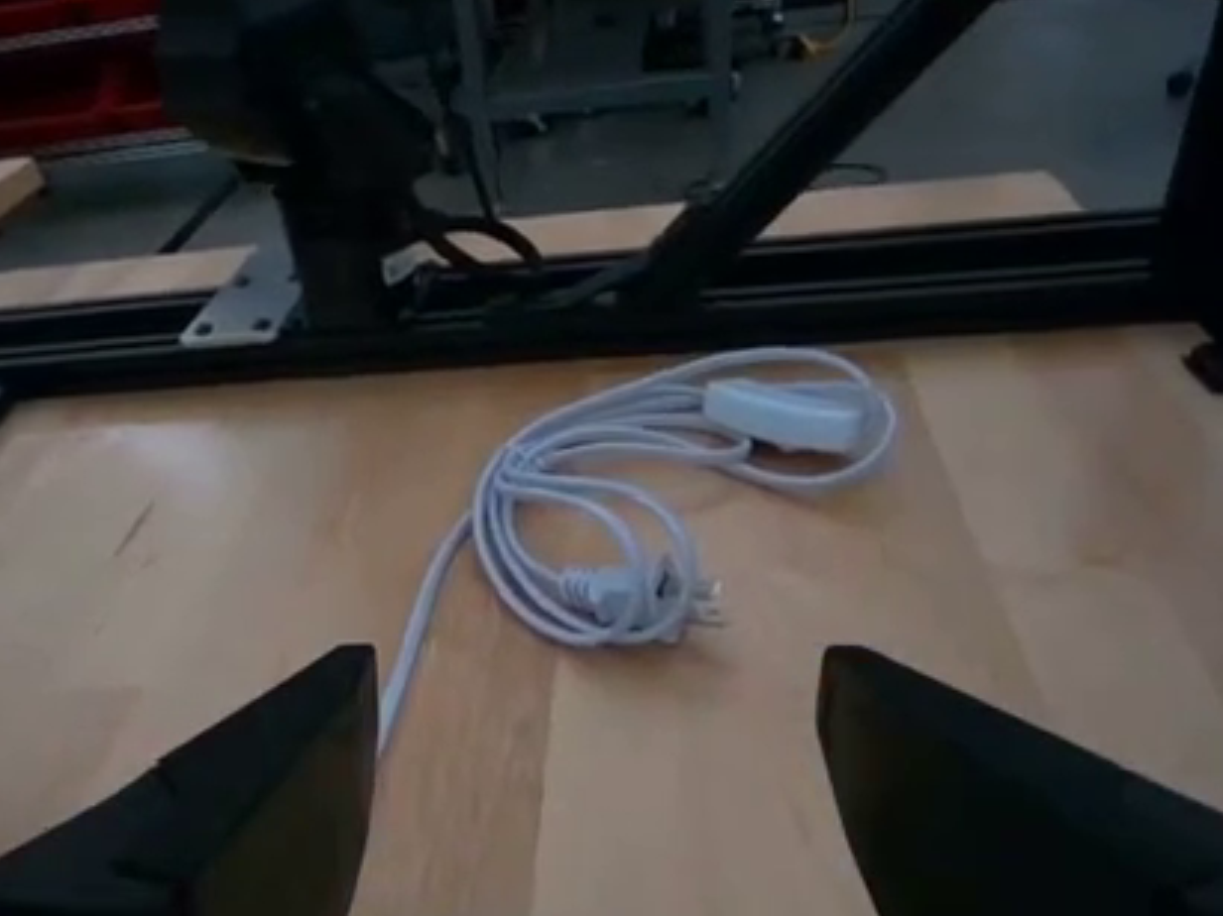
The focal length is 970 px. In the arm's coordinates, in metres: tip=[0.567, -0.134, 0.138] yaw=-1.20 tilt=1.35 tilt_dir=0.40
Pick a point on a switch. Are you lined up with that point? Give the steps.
Switch: pixel (787, 417)
Where the gripper would land if it went straight down: below the image
Gap right in the image: about 0.077 m
Gap up in the image: about 0.221 m
Image right, in the arm's axes = (cos(yaw), sin(yaw)) = (cos(-1.20), sin(-1.20)) = (0.362, -0.932)
Image up, in the arm's axes = (-sin(yaw), cos(yaw)) = (0.932, 0.362)
Move = gap right * image right + gap up * image up = 0.077 * (0.362, -0.932) + 0.221 * (0.932, 0.362) = (0.234, 0.008) m
New position = tip + move = (0.567, -0.134) + (0.234, 0.008) = (0.801, -0.126) m
Distance to move = sqrt(0.234^2 + 0.008^2) = 0.234 m
Lined up (within 0.02 m)? 0.234 >= 0.02, so no
